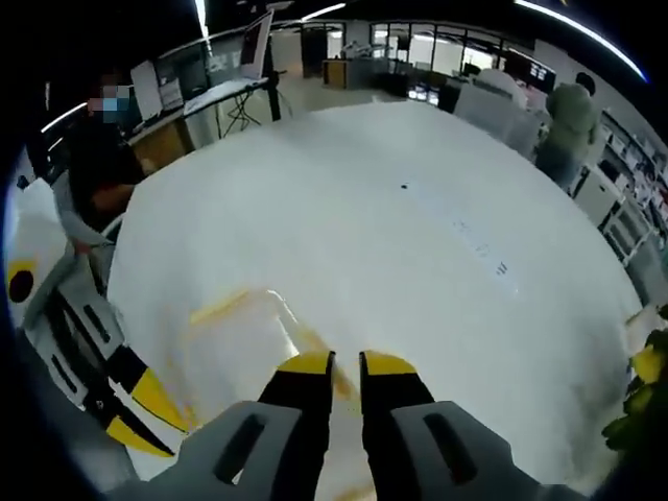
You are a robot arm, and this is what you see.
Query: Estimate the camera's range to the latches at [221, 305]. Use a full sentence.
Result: Seen from the camera, the latches at [221, 305] lies at a depth of 0.232 meters.
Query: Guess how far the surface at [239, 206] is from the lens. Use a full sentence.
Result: The depth of the surface at [239, 206] is 0.336 meters.
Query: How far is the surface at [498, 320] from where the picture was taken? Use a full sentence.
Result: Measured from the camera, the surface at [498, 320] is 0.217 meters away.
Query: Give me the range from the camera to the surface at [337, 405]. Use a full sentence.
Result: Relative to the camera, the surface at [337, 405] sits at a depth of 0.173 meters.
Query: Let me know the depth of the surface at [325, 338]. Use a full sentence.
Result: The surface at [325, 338] sits 0.214 meters from the camera.
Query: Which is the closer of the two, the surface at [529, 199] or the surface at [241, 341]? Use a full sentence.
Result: The nearer to the camera, of the surface at [529, 199] and the surface at [241, 341], is the surface at [241, 341].
